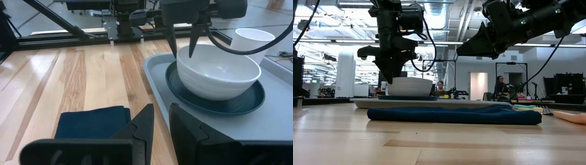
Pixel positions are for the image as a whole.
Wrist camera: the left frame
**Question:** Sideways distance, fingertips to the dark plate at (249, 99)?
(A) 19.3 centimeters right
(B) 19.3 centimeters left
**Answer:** (A) 19.3 centimeters right

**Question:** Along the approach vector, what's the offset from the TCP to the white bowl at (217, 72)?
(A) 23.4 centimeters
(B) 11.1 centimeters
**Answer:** (A) 23.4 centimeters

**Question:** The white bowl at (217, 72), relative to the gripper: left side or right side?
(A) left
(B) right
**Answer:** (B) right

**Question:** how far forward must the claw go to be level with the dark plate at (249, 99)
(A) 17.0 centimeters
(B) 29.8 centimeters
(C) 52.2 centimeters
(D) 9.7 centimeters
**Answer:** (A) 17.0 centimeters

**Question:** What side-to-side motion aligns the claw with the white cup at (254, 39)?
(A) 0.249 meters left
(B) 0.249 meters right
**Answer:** (B) 0.249 meters right

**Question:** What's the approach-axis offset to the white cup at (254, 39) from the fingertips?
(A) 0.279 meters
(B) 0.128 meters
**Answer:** (A) 0.279 meters

